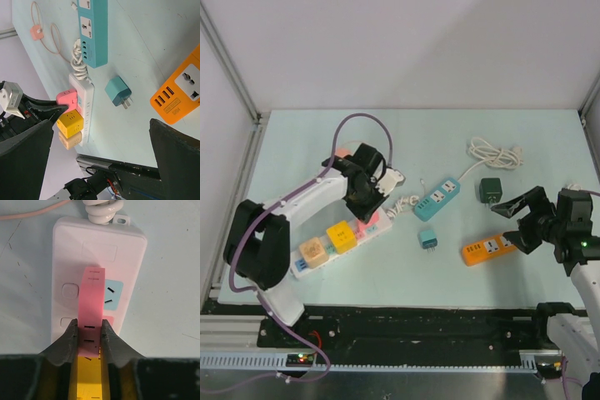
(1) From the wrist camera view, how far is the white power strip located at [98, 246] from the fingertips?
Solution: Around 6.3 cm, I'd say.
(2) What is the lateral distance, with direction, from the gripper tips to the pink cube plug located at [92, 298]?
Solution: About 0.1 cm to the right.
